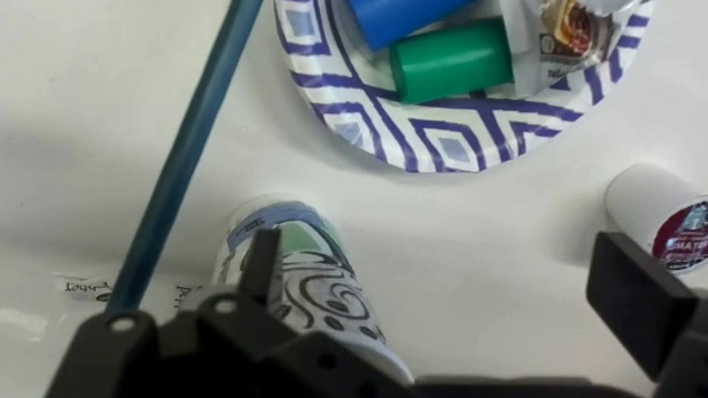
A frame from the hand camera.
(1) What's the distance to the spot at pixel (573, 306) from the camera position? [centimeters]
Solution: 37 centimeters, roughly.
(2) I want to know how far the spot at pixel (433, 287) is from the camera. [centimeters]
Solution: 34 centimeters from the camera.
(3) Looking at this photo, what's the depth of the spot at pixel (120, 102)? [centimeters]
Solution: I'd estimate 25 centimeters.
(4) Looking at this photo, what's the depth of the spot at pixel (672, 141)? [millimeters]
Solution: Maybe 312 millimeters.
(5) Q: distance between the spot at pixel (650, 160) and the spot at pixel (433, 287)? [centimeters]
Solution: Roughly 14 centimeters.
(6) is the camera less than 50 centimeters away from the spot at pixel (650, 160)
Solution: yep
